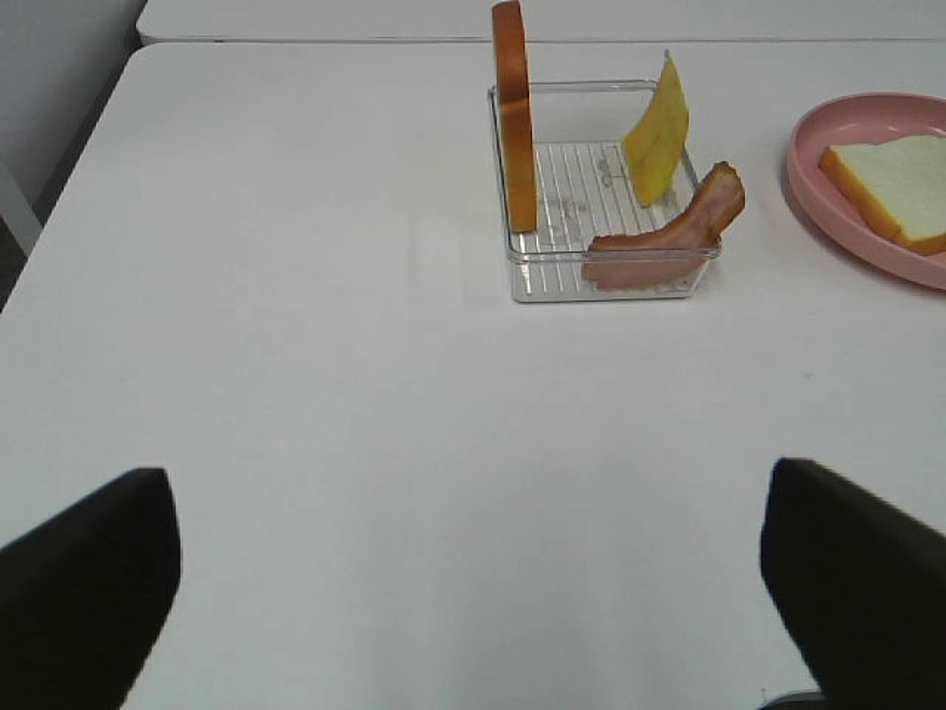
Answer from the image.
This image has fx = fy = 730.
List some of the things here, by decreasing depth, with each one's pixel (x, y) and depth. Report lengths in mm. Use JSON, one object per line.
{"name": "pink plate", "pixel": [872, 117], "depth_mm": 597}
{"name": "bread slice", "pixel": [897, 187], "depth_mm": 526}

